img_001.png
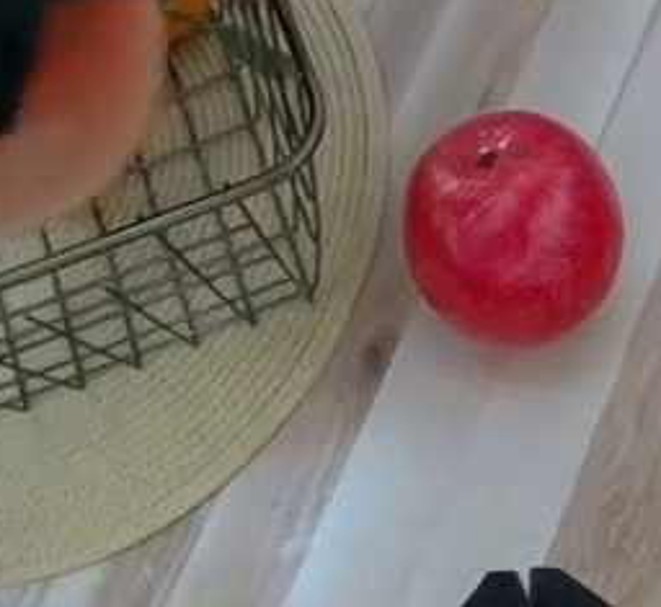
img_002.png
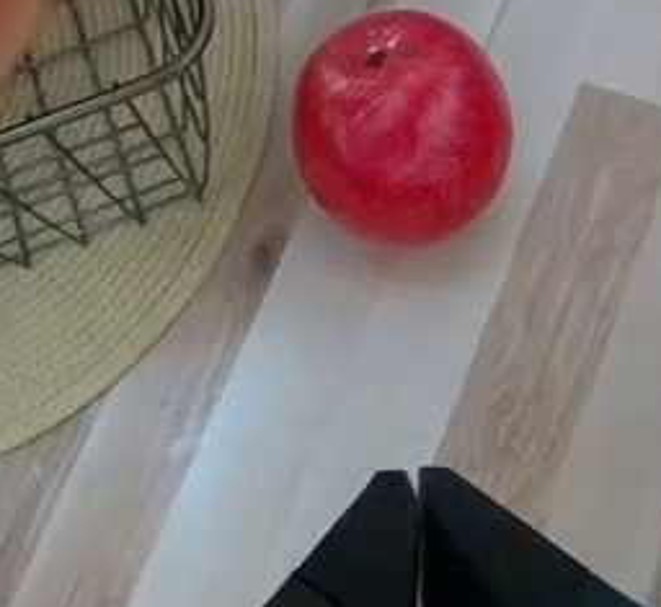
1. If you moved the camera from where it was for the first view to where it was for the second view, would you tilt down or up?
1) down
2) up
1
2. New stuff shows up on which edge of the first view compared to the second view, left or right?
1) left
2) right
1
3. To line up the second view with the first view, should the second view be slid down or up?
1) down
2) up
1
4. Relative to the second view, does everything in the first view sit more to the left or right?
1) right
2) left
1
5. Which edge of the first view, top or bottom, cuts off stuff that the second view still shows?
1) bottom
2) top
1
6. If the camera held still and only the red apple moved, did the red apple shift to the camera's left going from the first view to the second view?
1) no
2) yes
2
